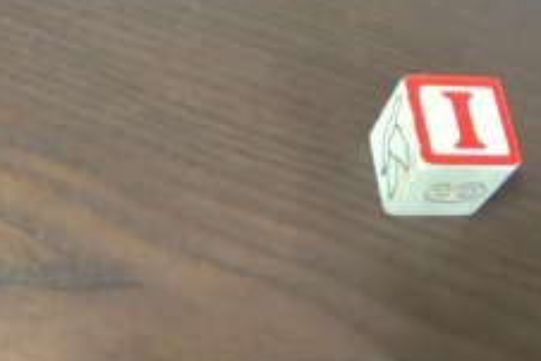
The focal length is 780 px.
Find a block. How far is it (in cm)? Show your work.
Location: (446, 151)
Opposite edges: (372, 144), (518, 144)
Apparent size = 518 − 372 = 146 px
Physical size ≈ 4.2 cm
Distance from the camera = focal length × physical size / apparent size = 780 × 4.2 / 146 = 22.4 cm
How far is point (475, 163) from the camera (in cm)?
20.9
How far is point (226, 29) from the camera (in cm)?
25.5
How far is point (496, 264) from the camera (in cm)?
23.2
